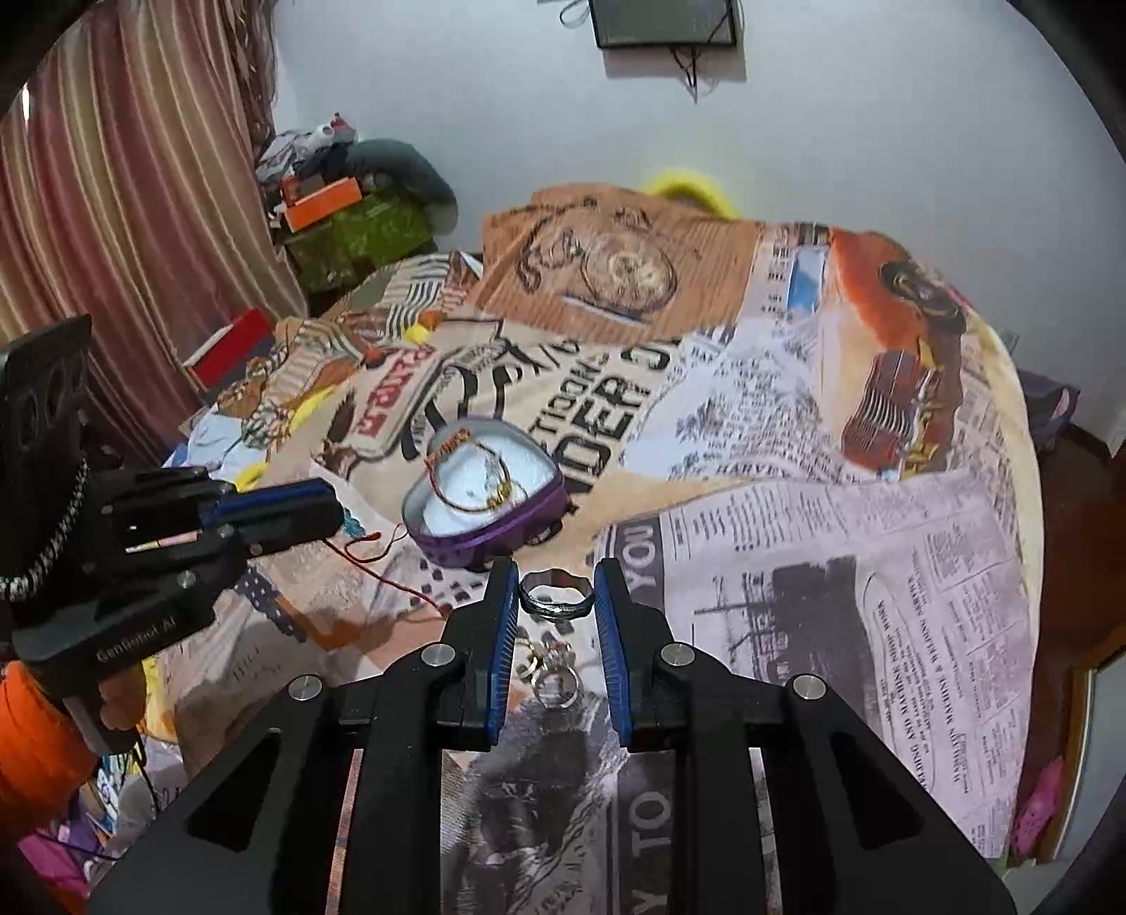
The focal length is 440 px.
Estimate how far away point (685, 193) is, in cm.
109.7
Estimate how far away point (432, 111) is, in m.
1.19
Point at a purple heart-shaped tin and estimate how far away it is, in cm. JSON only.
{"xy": [492, 538], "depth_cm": 25.0}
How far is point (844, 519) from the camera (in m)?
0.21
